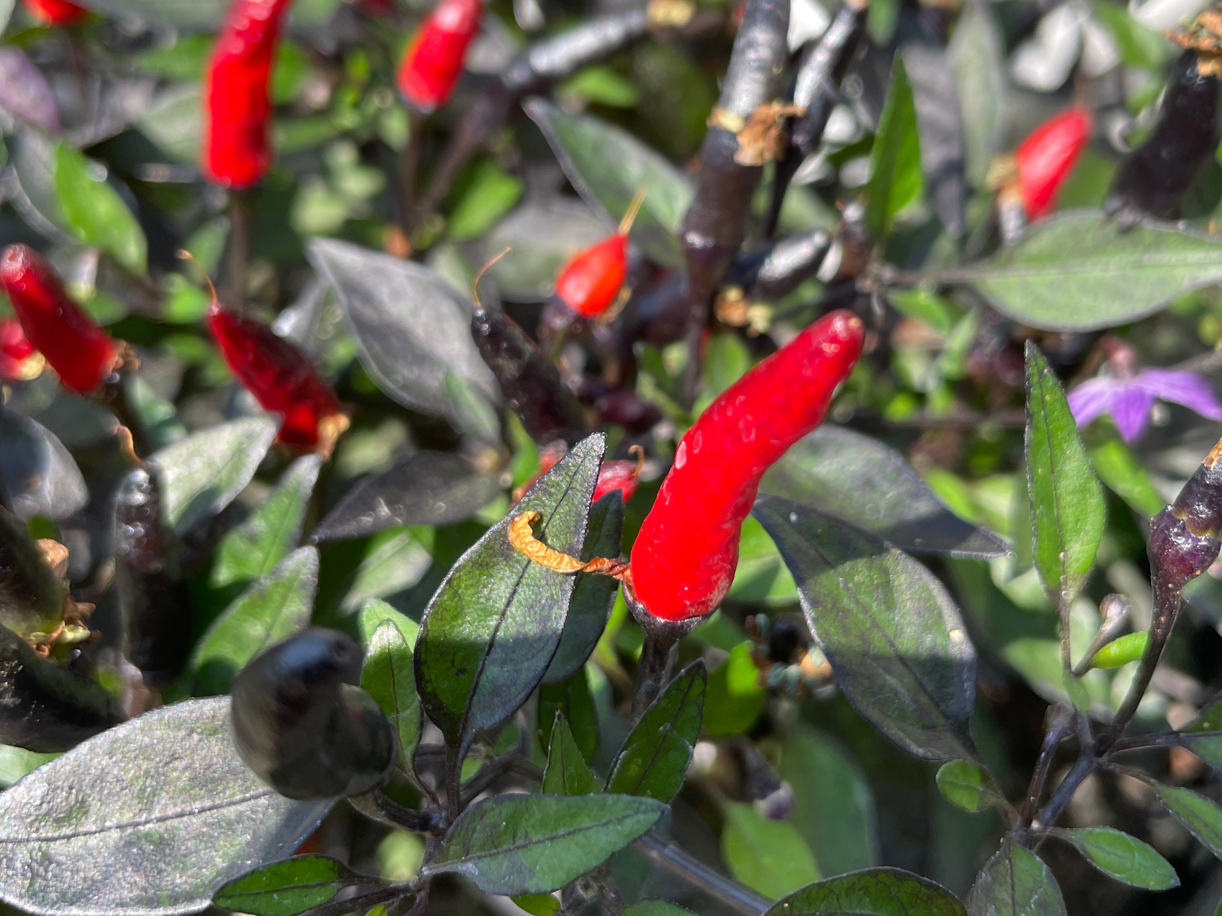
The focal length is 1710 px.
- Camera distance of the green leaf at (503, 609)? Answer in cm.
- About 14.9 centimetres
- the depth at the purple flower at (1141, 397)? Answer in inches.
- About 7.5 inches
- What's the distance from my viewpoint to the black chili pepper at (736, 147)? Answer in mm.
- About 171 millimetres
